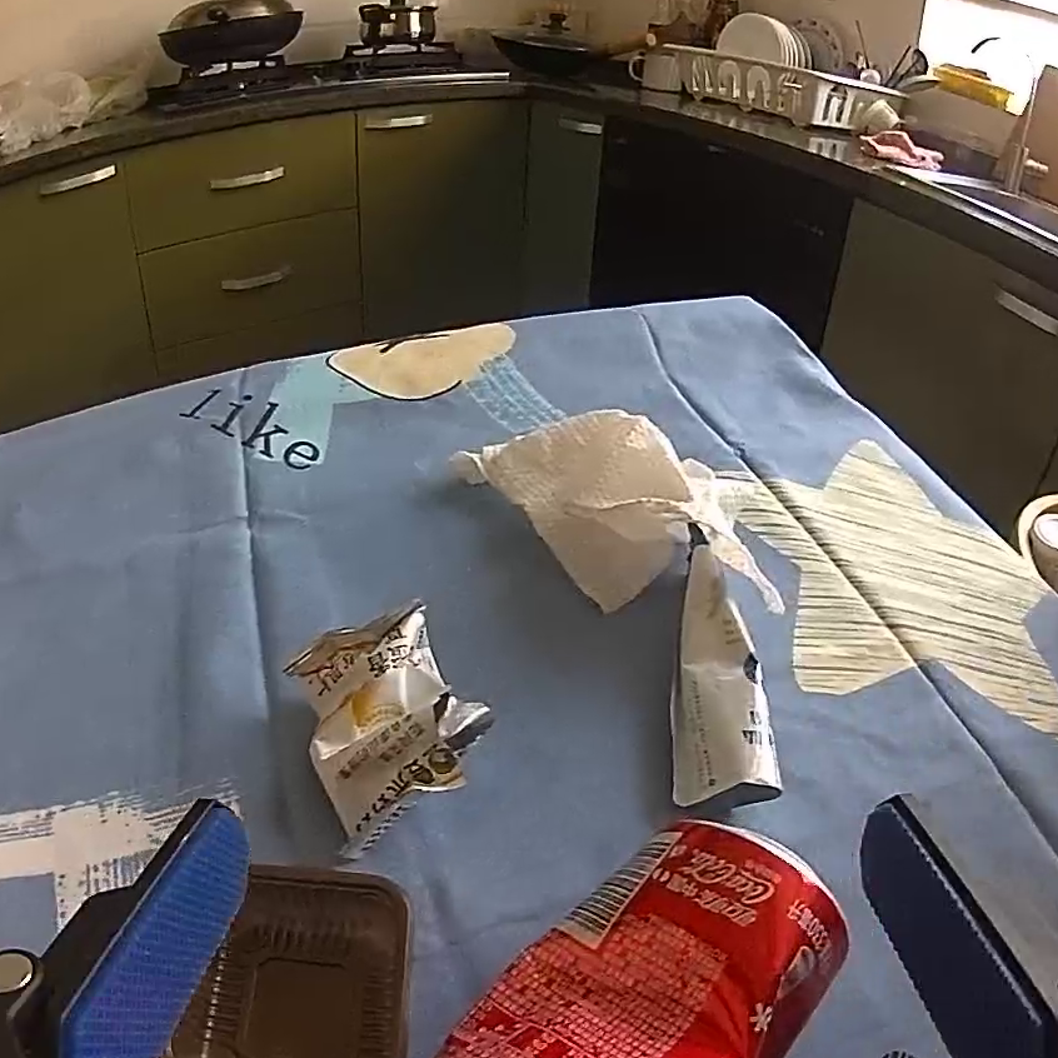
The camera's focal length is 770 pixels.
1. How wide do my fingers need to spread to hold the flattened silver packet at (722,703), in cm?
3.2 centimetres
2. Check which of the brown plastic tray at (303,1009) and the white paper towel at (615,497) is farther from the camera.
the white paper towel
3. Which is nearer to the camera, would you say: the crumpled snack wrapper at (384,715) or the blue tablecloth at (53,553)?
the crumpled snack wrapper
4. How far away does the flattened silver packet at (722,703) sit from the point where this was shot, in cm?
26.5 centimetres
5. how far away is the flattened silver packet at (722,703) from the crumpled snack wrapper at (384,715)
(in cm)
11.6 centimetres
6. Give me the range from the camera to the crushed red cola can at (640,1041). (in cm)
14.9 centimetres
